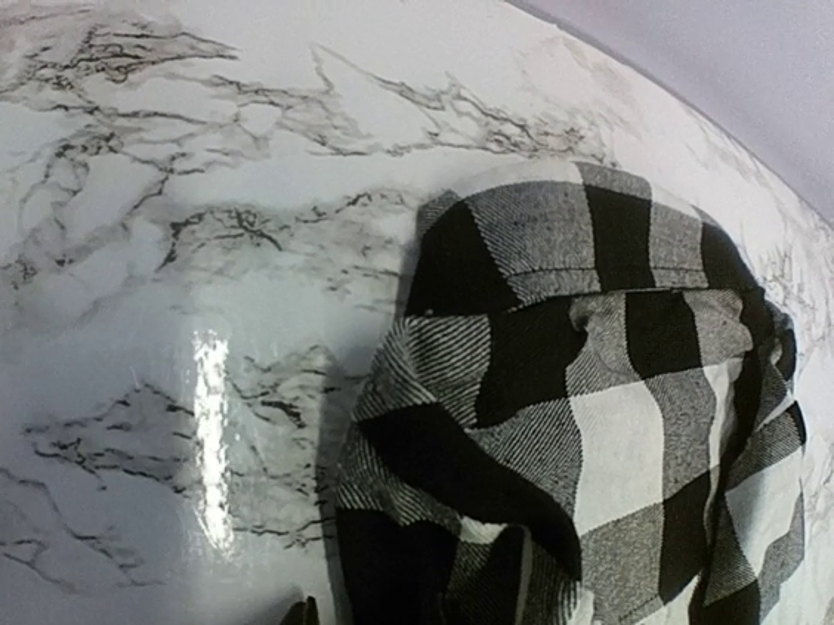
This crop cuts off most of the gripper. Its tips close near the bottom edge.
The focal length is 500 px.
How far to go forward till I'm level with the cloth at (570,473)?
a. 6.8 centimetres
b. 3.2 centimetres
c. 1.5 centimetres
b.
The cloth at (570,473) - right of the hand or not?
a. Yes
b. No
a.
